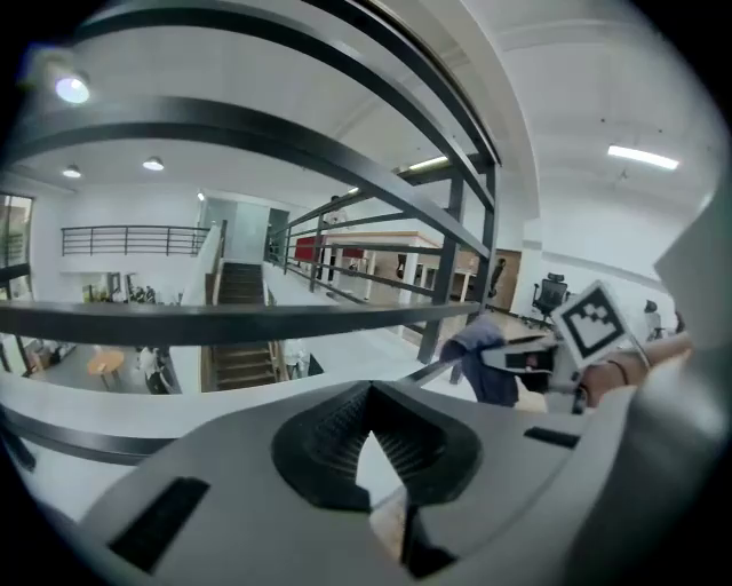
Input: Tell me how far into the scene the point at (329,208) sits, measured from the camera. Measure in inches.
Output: The point at (329,208) sits about 59.6 inches away.
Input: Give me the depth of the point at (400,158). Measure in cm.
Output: Depth: 374.7 centimeters.
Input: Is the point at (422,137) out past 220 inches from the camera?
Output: No.
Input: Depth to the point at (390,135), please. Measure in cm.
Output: Roughly 299.0 centimeters from the viewpoint.
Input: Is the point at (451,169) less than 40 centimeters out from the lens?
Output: No.
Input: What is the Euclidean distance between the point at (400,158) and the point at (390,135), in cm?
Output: That's roughly 83.2 centimeters.
